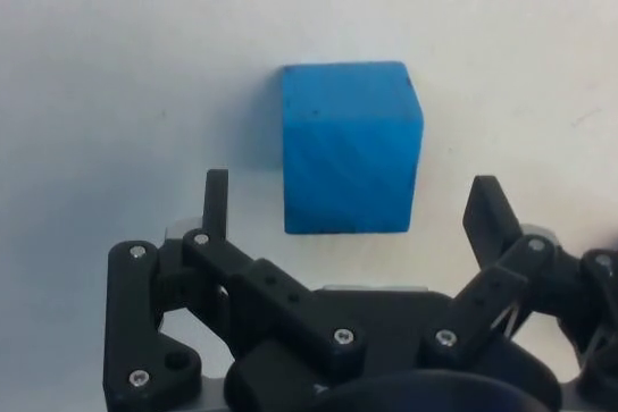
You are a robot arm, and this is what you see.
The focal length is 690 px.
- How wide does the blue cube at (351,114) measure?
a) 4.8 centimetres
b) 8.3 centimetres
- a
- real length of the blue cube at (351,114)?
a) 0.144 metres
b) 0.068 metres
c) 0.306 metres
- b
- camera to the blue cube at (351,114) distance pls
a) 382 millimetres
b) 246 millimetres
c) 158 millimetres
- b
